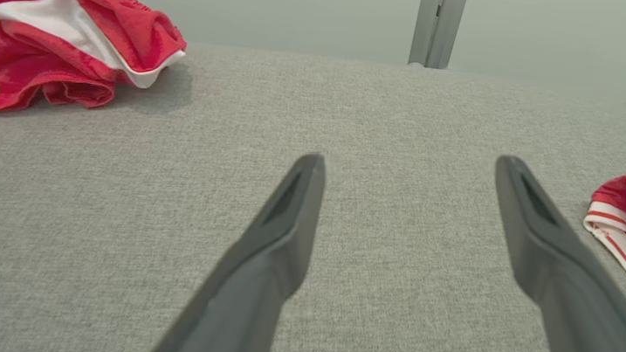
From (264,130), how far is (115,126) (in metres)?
0.094

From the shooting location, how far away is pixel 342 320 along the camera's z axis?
0.201 meters

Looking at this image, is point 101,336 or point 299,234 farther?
point 101,336

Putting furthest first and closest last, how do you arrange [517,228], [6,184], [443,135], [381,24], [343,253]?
[381,24] → [443,135] → [6,184] → [343,253] → [517,228]

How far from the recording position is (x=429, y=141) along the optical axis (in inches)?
12.16

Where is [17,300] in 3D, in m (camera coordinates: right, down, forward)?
(-0.125, 0.053, 0.207)

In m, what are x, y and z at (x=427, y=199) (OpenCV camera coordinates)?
(0.072, 0.015, 0.259)

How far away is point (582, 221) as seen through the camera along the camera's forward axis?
25.0 centimetres

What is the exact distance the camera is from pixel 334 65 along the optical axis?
41.8 centimetres

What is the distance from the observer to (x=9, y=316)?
202 mm

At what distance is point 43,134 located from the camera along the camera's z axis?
294 millimetres

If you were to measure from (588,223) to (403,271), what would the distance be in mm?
133

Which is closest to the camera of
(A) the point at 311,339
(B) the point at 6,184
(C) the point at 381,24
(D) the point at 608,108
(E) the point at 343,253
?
(A) the point at 311,339

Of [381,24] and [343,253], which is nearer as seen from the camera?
[343,253]

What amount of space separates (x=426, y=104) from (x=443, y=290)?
0.190 metres

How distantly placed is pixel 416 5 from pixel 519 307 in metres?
0.577

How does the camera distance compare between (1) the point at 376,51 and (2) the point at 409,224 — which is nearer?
(2) the point at 409,224

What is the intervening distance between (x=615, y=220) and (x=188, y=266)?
0.249 meters

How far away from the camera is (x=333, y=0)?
2.175ft

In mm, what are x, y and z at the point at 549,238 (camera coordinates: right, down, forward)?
(43, 12, 72)

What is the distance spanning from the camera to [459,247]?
0.762ft

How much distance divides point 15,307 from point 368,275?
15.3 centimetres

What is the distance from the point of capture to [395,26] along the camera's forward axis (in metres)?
0.686
